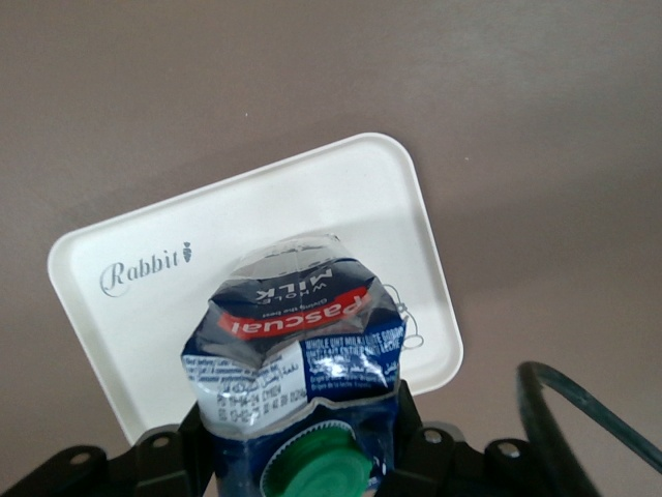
Along the camera's viewing axis, the green cap at (322, 471) is 4 inches out.
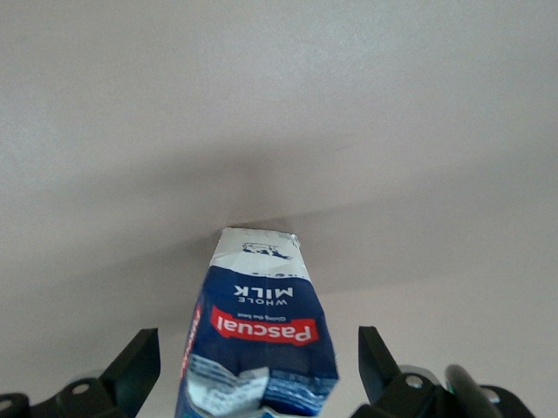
Along the camera's viewing axis, the point at (22, 285) is 13 inches out.
